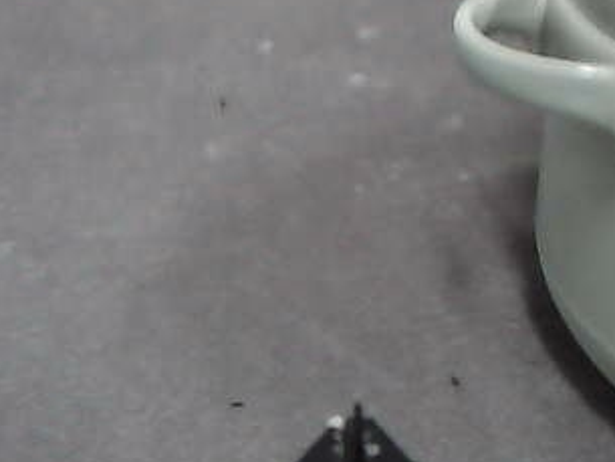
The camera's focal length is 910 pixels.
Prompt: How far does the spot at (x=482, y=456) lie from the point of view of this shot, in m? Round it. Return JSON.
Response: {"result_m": 0.27}

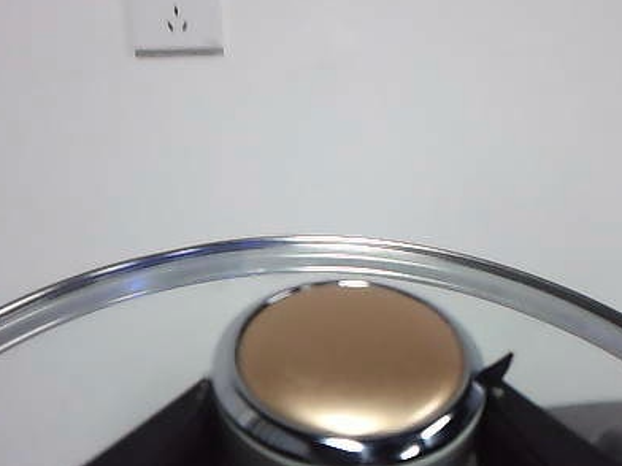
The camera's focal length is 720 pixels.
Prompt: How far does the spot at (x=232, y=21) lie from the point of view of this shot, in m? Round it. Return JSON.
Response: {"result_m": 0.67}

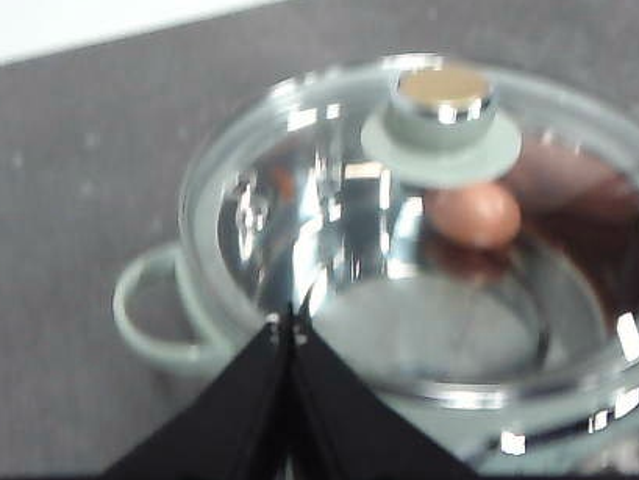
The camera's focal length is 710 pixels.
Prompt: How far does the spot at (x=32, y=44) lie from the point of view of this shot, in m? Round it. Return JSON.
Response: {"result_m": 0.75}

